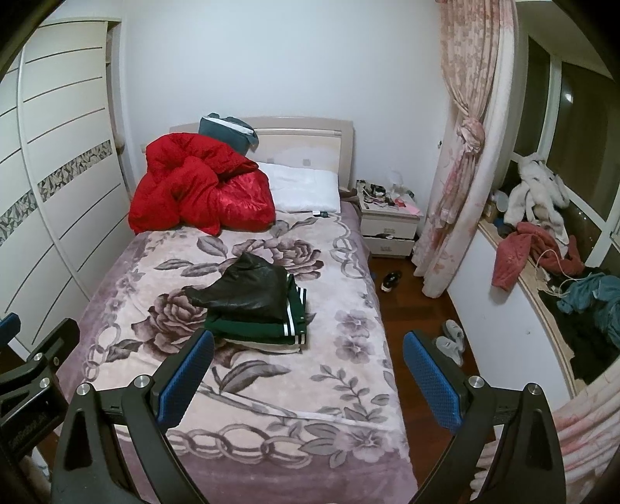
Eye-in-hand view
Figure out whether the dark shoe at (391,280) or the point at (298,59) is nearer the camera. point at (298,59)
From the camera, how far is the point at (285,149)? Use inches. 71.0
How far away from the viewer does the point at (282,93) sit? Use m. 1.548
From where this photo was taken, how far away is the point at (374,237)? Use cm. 215.3
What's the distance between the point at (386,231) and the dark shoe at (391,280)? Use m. 0.446
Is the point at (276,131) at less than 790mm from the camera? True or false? false
